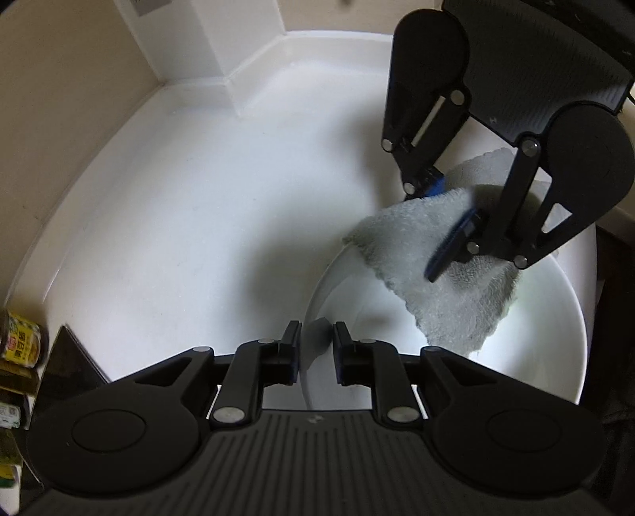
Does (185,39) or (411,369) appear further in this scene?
(185,39)

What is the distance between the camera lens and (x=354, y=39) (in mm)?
317

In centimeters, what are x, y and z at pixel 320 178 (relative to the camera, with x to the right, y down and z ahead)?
(-0.4, -8.9, 28.1)

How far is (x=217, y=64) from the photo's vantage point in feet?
1.008

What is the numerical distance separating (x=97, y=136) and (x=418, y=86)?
18.62 inches

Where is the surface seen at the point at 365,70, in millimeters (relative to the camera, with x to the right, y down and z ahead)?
(58, -279, 342)

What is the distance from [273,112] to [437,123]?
0.927 feet

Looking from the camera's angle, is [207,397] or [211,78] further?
[211,78]

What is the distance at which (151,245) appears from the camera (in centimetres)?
28.1

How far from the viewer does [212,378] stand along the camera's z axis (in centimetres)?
9.0

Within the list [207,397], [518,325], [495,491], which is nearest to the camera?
[495,491]

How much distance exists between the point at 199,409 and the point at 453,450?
0.068 metres

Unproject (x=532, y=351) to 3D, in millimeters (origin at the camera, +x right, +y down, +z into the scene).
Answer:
(147, 58, 164)

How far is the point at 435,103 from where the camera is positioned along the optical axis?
0.117 meters

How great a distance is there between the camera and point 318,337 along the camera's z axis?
0.482 feet

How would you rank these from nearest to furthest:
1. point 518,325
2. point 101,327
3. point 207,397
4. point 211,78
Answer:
point 207,397 < point 518,325 < point 101,327 < point 211,78

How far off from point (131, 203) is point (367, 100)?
1.075 feet

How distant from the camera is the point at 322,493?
0.130ft

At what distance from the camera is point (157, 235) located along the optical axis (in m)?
0.285

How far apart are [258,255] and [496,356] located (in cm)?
21.0

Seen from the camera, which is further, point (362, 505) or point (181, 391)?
point (181, 391)

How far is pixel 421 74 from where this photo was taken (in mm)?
110

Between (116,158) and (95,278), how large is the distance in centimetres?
20.2
